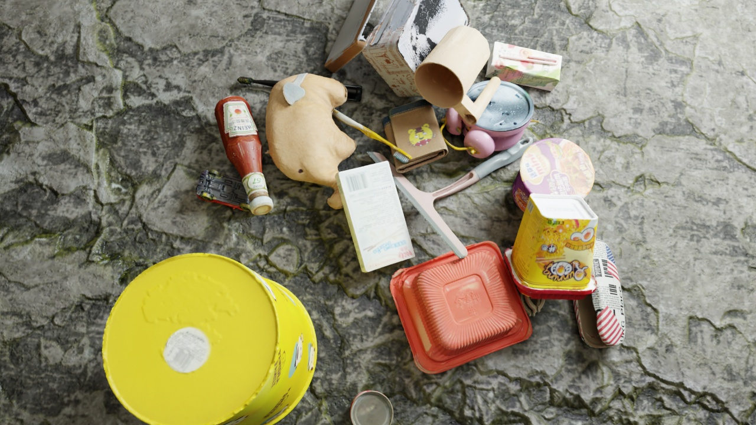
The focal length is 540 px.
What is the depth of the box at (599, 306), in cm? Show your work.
Edge pixels: (596, 239), (611, 346)
Physical span ~ 16.1 cm
Apparent span = sqrt((611 - 596)**2 + (346 - 239)**2) = 108 px
Depth = focal length * physical span / apparent span = 540 * 16.1 / 108 = 80.5 cm
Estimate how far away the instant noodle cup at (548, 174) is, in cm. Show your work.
Edge pixels: (514, 180), (594, 180)
Physical span ~ 12.5 cm
Apparent span = 594 - 514 = 80 px
Depth = focal length * physical span / apparent span = 540 * 12.5 / 80 = 84.4 cm
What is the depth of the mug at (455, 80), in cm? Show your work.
Edge pixels: (479, 32), (433, 105)
Physical span ~ 13.4 cm
Apparent span = sqrt((479 - 433)**2 + (105 - 32)**2) = 86 px
Depth = focal length * physical span / apparent span = 540 * 13.4 / 86 = 84.1 cm
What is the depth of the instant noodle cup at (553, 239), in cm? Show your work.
Edge pixels: (553, 194), (553, 298)
Physical span ~ 14.6 cm
Apparent span = 298 - 194 = 104 px
Depth = focal length * physical span / apparent span = 540 * 14.6 / 104 = 75.8 cm
